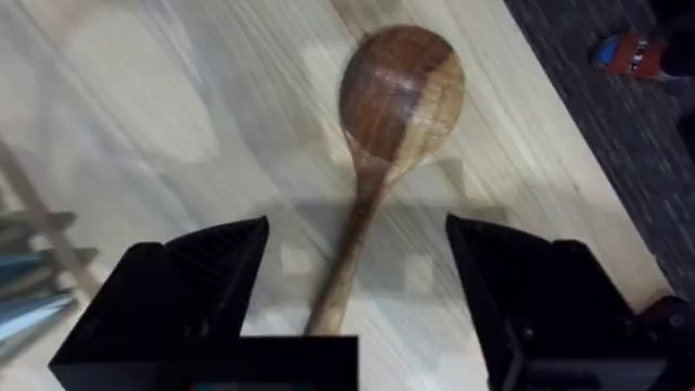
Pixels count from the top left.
Operator: What is the distance between the camera and the brown wooden spoon at (401, 92) in cm? Tell me briefly.
Robot: 22.2 centimetres.
Operator: Where along the depth axis is the point at (101, 20), counting from the camera in cm? Tell me briefly.
Robot: Looks like 21.2 centimetres.
Operator: Estimate how far from the lens the point at (664, 193) is. Use cm. Tell me briefly.
Robot: Approximately 131.4 centimetres.
Operator: Give me the depth of the point at (16, 112). Use cm. Tell me briefly.
Robot: Somewhere near 21.5 centimetres.
Operator: Looking at this photo, what's the depth of the point at (570, 215) in cm? Tell me briefly.
Robot: Estimated at 25.4 centimetres.
Operator: Estimate depth: the point at (483, 29). Use cm. Tell me briefly.
Robot: The depth is 23.2 centimetres.
Operator: Could you check if the point at (437, 228) is closer to the camera than 10 centimetres? (Y/N)
Robot: N
